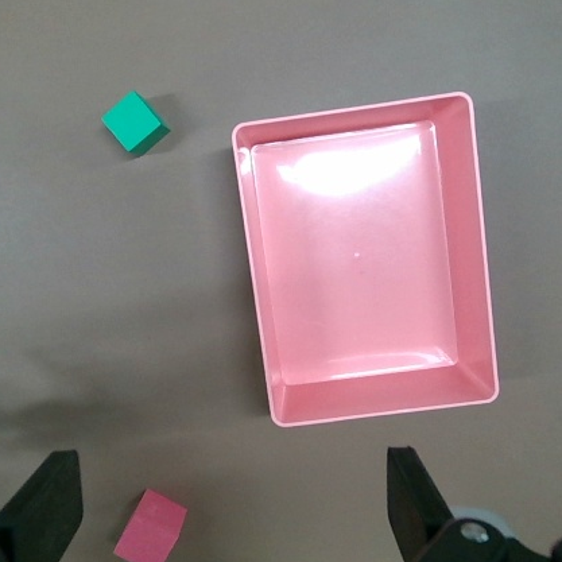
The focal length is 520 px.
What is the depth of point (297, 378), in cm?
65.2
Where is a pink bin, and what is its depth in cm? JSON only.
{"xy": [367, 413], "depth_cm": 56.2}
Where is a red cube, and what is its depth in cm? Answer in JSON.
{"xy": [151, 531], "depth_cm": 62.8}
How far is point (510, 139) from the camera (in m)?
0.606
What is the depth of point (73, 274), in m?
0.651
